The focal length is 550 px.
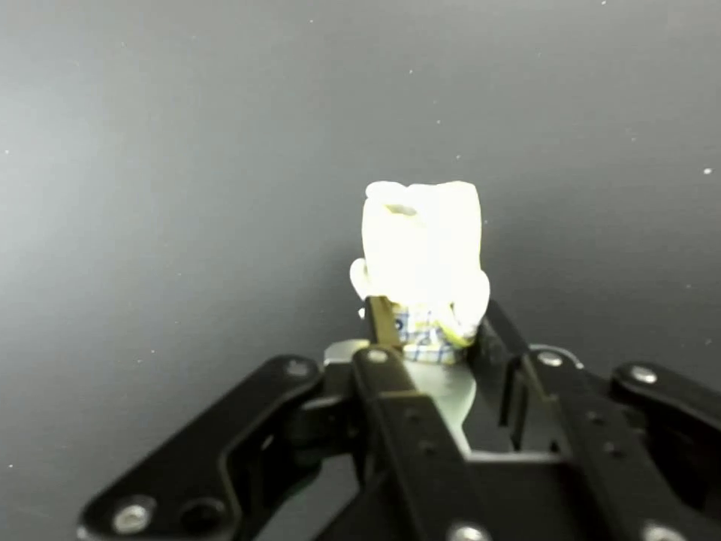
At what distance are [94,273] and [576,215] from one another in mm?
227

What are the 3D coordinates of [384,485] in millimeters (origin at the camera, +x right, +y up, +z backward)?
(4, -35, -89)

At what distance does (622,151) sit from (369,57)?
0.12m

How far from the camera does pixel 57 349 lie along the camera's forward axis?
0.26 m

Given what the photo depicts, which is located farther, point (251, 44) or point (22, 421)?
point (22, 421)

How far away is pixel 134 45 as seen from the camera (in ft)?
0.79

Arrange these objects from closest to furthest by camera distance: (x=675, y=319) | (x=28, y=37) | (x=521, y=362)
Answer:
(x=521, y=362) → (x=28, y=37) → (x=675, y=319)

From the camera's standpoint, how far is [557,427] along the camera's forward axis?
0.10m

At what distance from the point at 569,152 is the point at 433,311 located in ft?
0.42

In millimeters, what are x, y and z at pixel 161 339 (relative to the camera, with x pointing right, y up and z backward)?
(-97, -33, -263)

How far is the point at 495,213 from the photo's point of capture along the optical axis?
0.26 meters

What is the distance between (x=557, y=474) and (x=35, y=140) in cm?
25.5

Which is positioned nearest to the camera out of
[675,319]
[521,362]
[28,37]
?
[521,362]

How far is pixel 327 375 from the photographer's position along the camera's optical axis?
12.8 centimetres

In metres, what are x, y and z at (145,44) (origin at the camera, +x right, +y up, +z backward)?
(-0.096, 0.100, -0.241)

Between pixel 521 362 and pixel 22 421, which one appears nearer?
pixel 521 362

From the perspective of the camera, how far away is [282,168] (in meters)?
0.25

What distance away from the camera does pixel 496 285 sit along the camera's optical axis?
0.860 feet

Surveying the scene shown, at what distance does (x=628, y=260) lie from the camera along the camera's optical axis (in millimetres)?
261

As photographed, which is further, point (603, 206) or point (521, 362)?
point (603, 206)

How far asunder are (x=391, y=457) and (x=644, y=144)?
0.730 ft

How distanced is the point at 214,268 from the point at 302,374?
153 millimetres

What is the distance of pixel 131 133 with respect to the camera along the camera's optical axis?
0.810ft
